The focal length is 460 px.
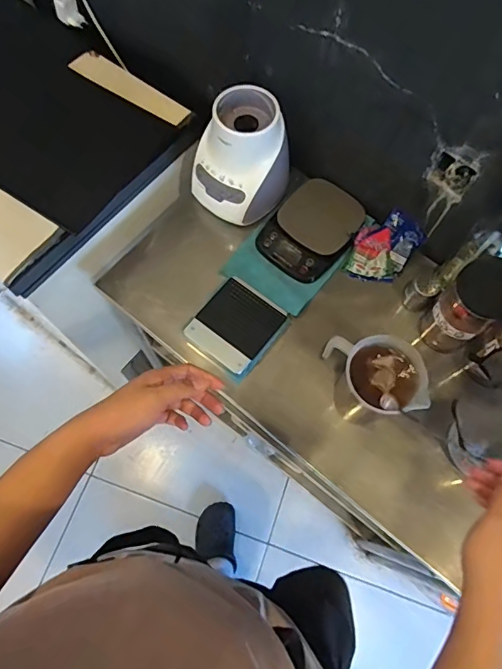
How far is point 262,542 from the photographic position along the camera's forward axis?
4.473ft

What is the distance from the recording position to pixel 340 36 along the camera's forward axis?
66.1 cm

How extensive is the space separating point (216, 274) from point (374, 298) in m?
0.303

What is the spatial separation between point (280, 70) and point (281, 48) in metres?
0.039

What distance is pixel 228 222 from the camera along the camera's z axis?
888mm

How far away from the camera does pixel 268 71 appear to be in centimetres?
80.5

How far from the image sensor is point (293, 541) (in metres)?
1.375

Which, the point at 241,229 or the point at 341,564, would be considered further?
the point at 341,564

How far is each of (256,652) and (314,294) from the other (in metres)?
0.603

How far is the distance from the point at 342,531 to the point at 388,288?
859 mm

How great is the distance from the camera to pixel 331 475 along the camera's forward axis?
80.8 cm

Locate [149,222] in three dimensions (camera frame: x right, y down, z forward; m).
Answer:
(-0.227, -0.251, 1.028)

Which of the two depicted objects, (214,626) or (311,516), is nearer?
(214,626)

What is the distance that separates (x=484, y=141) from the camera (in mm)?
632

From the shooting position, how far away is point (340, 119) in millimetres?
819

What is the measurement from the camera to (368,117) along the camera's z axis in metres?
0.780

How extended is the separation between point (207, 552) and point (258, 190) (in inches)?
39.15

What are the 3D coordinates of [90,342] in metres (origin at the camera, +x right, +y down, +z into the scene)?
(-0.394, 0.021, 1.132)

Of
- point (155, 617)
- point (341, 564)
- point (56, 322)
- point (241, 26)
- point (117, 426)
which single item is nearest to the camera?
point (155, 617)

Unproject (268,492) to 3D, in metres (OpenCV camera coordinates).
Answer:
(0.053, 0.489, 1.421)

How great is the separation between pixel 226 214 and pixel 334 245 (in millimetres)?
212

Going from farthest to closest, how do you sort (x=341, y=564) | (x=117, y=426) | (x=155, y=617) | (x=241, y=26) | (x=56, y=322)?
1. (x=341, y=564)
2. (x=56, y=322)
3. (x=241, y=26)
4. (x=117, y=426)
5. (x=155, y=617)
